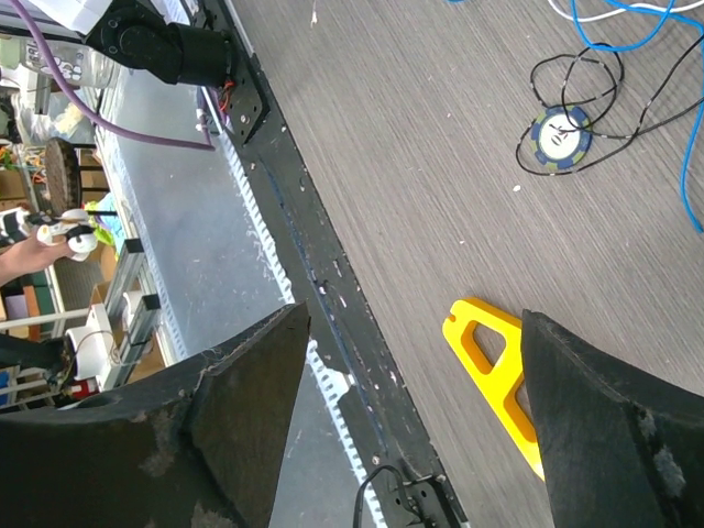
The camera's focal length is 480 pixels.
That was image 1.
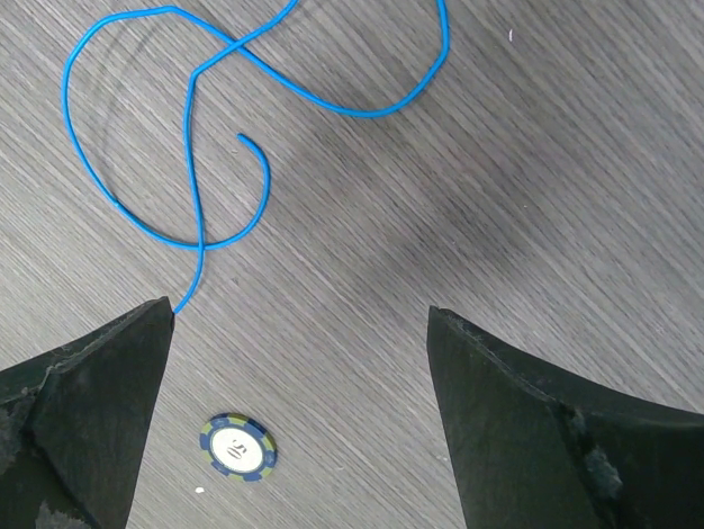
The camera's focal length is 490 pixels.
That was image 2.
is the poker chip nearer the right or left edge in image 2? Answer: left
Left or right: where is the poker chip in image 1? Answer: right
